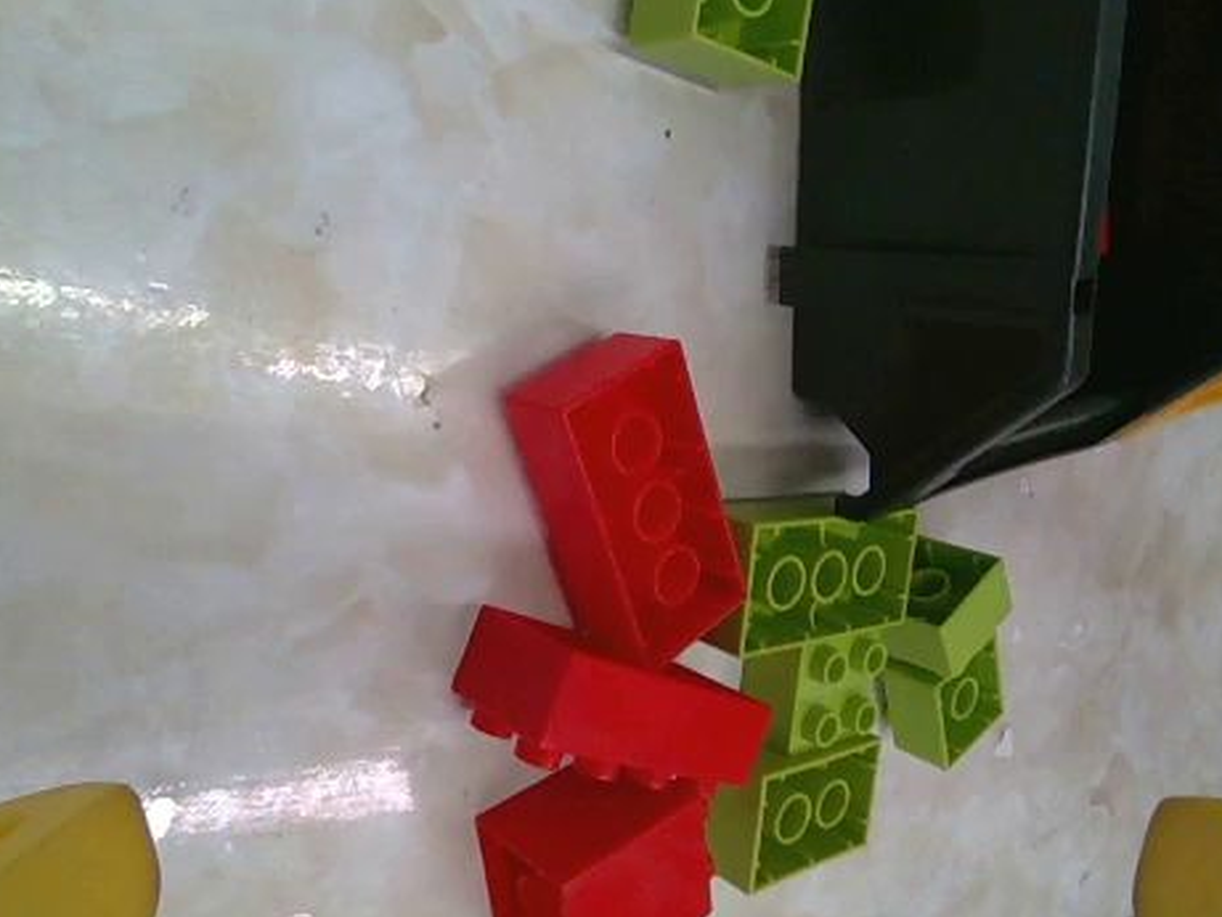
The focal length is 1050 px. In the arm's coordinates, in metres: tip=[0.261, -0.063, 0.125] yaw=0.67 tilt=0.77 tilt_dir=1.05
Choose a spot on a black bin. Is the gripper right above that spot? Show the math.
Black bin: at (1000, 139)
Spot straight below the gripper: (197, 571)
Error right in the image ≈ 0.138 m
Error up in the image ≈ 0.076 m
Image right, in the arm's axes = (cos(yaw), sin(yaw)) = (cos(0.67), sin(0.67)) = (0.784, 0.621)
Image up, in the arm's axes = (-sin(yaw), cos(yaw)) = (-0.621, 0.784)
Move = error right · image right + error up · image up = 0.138 · (0.784, 0.621) + 0.076 · (-0.621, 0.784) = (0.061, 0.145) m
New position = tip + move = (0.261, -0.063) + (0.061, 0.145) = (0.322, 0.082) m
Distance to move = √(0.061² + 0.145²) = 0.157 m
Lined up (within 0.02 m)? 0.157 ≥ 0.02, so no
